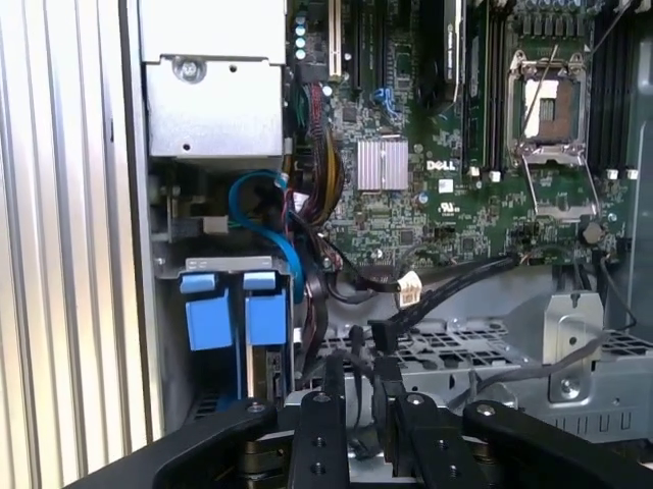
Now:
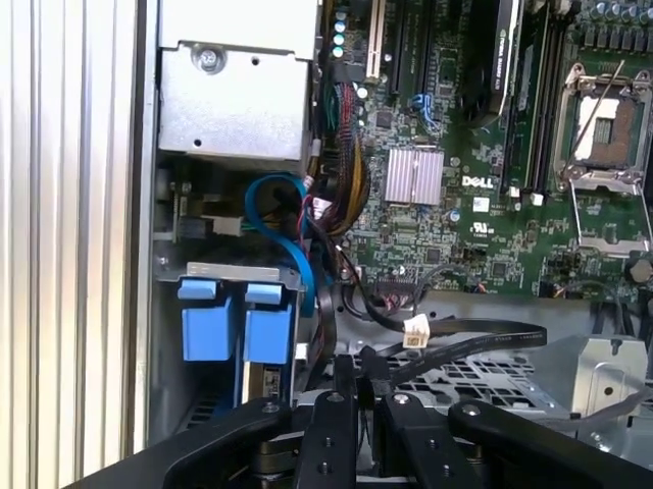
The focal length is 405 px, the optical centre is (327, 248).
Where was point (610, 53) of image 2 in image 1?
[546, 39]
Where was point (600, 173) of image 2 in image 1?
[548, 148]
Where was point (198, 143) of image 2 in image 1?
[187, 147]
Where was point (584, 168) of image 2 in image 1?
[534, 145]
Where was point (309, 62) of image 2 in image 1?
[282, 66]
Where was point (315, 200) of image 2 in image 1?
[294, 194]
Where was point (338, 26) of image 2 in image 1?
[298, 30]
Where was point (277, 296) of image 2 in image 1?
[272, 282]
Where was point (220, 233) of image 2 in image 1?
[210, 232]
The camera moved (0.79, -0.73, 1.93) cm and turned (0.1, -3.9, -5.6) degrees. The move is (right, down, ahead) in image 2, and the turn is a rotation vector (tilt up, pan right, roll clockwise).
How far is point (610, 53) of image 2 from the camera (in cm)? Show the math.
In image 1: (546, 39)
Lens distortion: small
Without the rotation = (546, 39) rotated by (-0.1, 3.9, 5.6) degrees = (603, 56)
Parallax in x = 603 - 610 = -7 px, too small to triangulate
Depth: about 32.1 cm
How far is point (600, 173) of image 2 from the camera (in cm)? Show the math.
In image 1: (548, 148)
Lens distortion: small
Without the rotation = (548, 148) rotated by (-0.1, 3.9, 5.6) degrees = (594, 169)
Parallax in x = 594 - 600 = -6 px, too small to triangulate
Depth: about 32.6 cm
